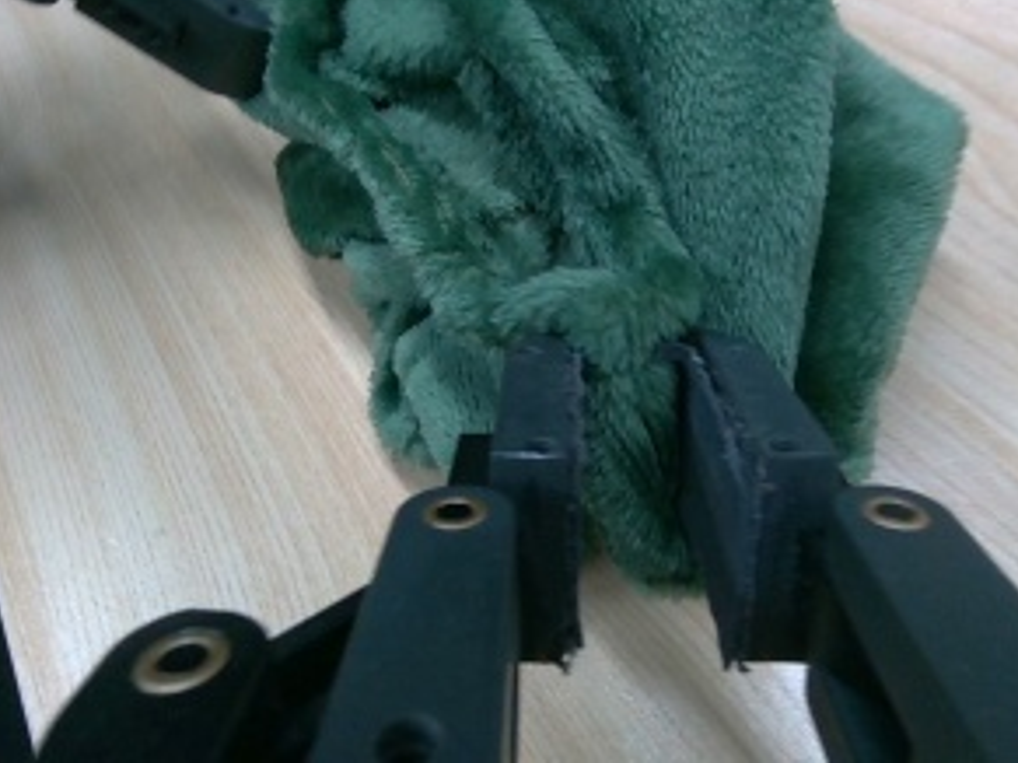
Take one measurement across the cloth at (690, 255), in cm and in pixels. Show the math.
True span ≈ 13.1 cm
Edges: (313, 255), (932, 255)
Span in the image = 932 − 313 = 619 px
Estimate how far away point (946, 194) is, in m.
0.134
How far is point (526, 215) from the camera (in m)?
0.134
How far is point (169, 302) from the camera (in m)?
0.201
